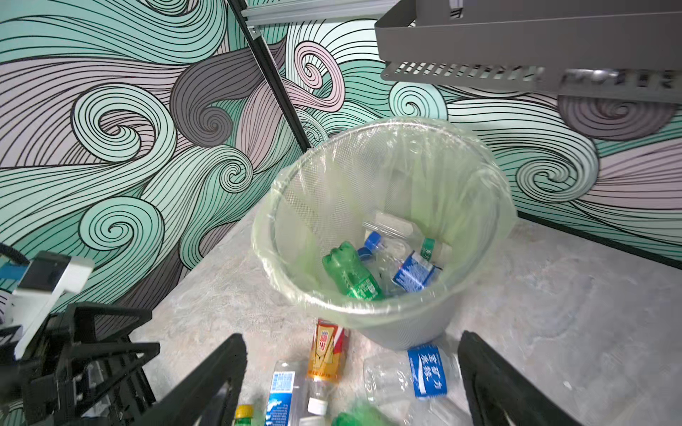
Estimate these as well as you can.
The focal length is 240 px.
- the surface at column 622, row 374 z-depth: 33.9 cm
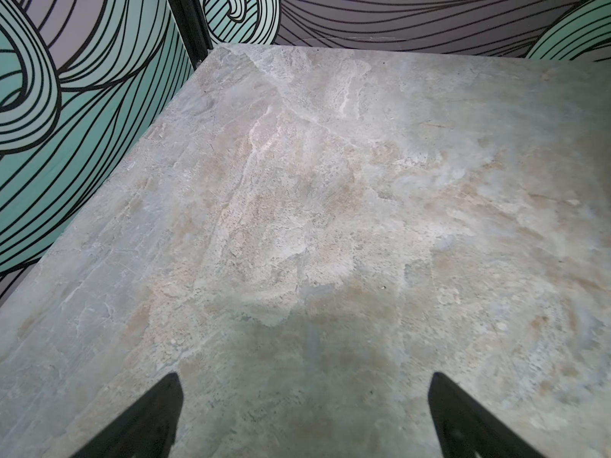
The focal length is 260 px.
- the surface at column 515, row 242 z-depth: 18.1 cm
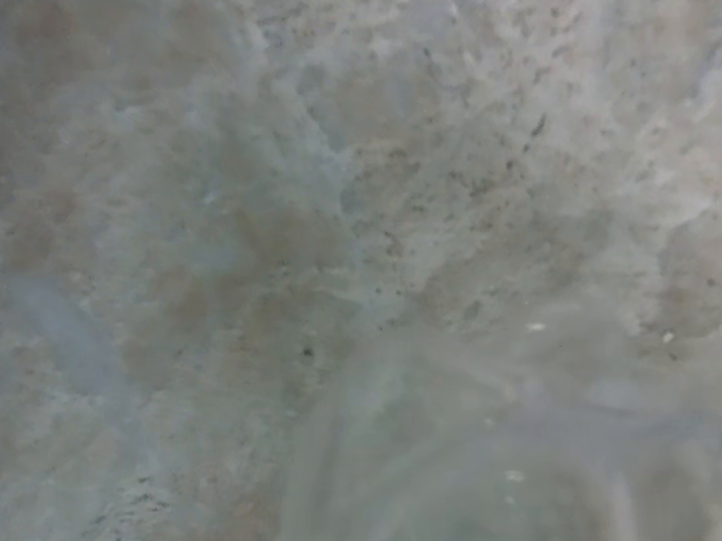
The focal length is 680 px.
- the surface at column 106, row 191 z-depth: 11.9 cm
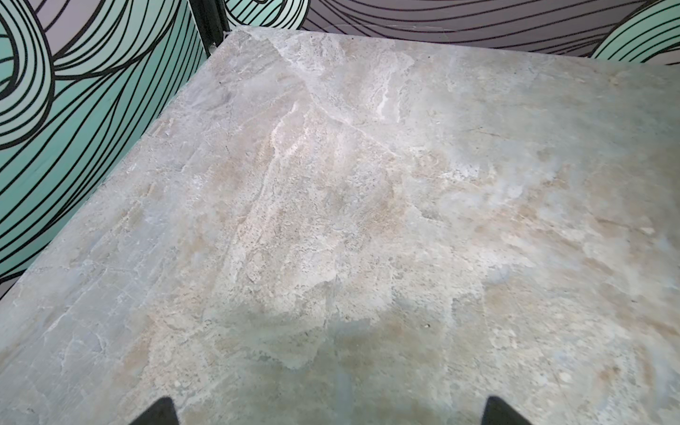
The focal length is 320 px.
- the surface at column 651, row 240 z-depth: 21.1 cm
